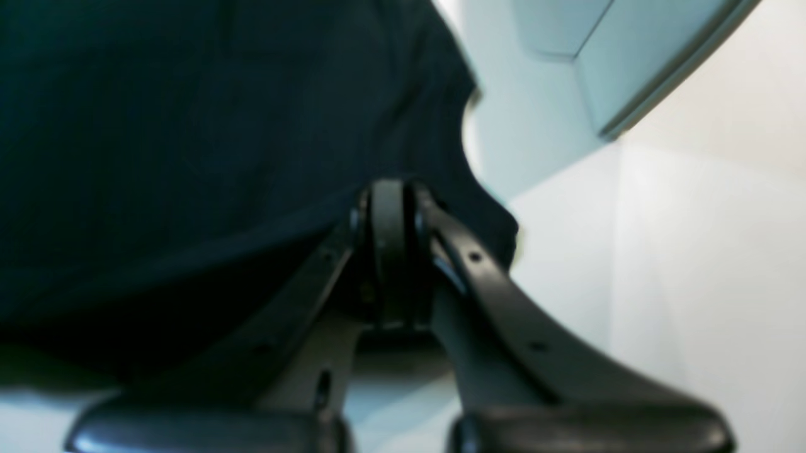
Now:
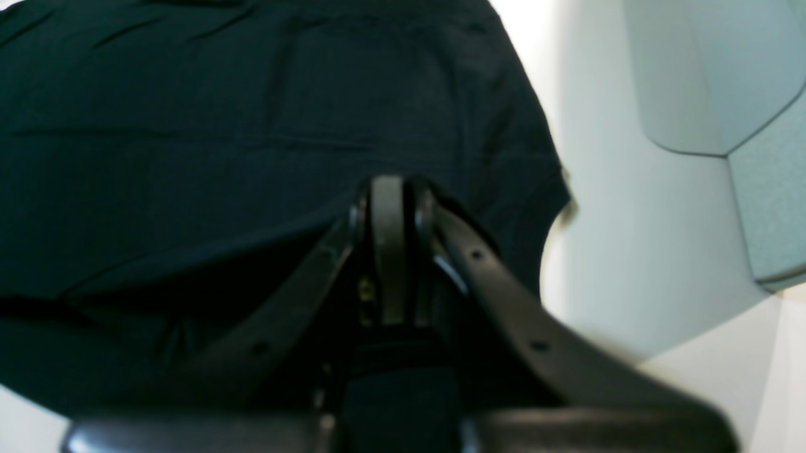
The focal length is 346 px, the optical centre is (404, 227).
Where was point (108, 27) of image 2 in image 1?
out of view
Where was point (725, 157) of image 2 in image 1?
[576, 56]
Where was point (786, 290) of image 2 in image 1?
[622, 136]
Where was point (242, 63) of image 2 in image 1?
out of view
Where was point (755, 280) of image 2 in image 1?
[598, 133]
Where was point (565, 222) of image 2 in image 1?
[473, 105]
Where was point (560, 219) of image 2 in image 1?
[470, 99]
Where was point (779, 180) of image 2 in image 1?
[608, 58]
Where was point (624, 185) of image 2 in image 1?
[513, 75]
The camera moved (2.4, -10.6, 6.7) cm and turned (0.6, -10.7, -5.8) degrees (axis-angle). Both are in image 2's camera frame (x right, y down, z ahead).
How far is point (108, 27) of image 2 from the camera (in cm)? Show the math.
Same point in image 1: out of view, so can't triangulate
Depth ≈ 33.2 cm
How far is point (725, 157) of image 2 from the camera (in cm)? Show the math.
Same point in image 1: (576, 56)
Lens distortion: small
Corrected for the turn = (576, 56) rotated by (-0.6, 10.7, 5.8) degrees = (684, 63)
Parallax in y = 63 − 157 = -94 px
Pixels from centre = 63 − 227 = -164 px
Depth = (focal length × move down − pixels from centre × move ahead) ÷ parallax = (346 × (-10.6) − (-164) × 6.7) ÷ (-94) = (-3667.6 − (-1098.8)) ÷ (-94) = -2568.8 ÷ (-94) = 27.3 cm
